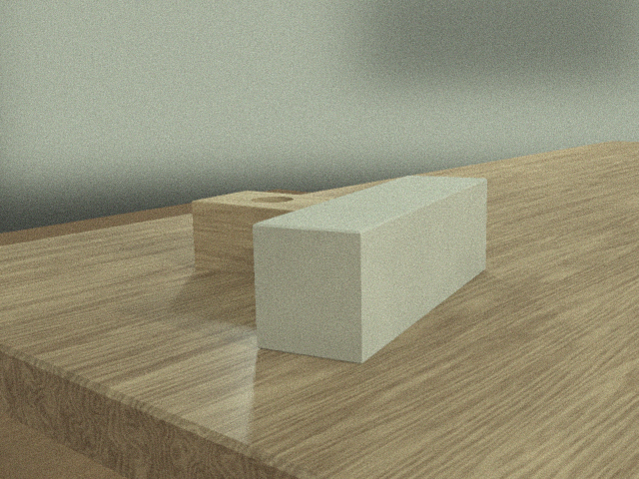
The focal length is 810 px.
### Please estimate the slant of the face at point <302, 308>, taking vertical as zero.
0 degrees

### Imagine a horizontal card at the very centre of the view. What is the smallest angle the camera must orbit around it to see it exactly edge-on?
11 degrees

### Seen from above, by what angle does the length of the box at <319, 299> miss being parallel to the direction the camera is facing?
28 degrees

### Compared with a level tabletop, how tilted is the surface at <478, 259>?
90 degrees

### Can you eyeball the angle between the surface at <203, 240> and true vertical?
0 degrees

